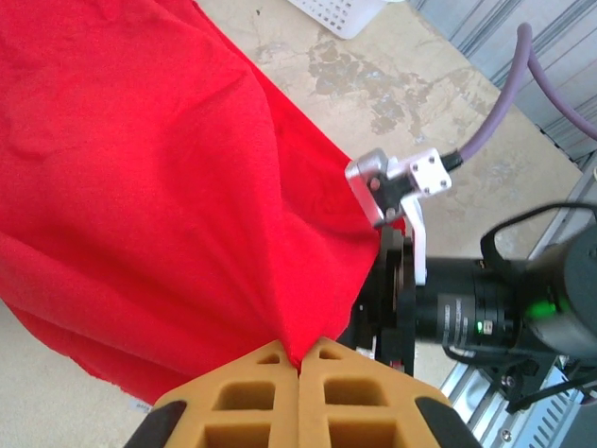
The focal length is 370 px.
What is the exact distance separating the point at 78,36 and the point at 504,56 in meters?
0.577

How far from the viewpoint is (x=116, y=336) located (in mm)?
189

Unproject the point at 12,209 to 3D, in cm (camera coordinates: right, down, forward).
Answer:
(-17.3, -0.9, 21.9)

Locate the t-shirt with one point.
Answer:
(157,195)

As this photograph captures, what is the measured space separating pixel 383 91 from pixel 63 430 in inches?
18.85

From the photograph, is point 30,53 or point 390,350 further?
point 30,53

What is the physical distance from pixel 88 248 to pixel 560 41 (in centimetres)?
62.5

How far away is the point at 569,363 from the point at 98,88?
525 mm

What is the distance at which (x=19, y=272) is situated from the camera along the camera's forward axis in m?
0.199

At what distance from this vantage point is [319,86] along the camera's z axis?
0.448m

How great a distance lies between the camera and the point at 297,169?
360 millimetres

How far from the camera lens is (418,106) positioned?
0.480 metres

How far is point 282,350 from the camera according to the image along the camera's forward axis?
8.4cm

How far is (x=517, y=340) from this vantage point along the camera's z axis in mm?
203

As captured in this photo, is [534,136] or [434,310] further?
[534,136]

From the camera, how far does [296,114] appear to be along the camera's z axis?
38.3cm

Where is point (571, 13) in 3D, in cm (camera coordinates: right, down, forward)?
(35.7, -27.5, 47.9)

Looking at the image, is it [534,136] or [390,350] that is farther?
[534,136]
